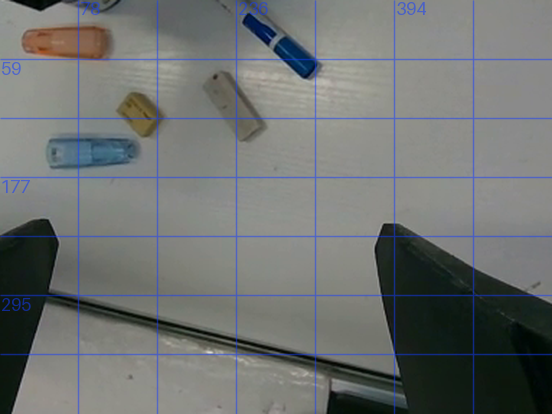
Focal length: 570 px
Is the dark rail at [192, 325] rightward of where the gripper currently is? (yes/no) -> no
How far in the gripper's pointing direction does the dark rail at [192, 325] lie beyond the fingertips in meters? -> 0.115m
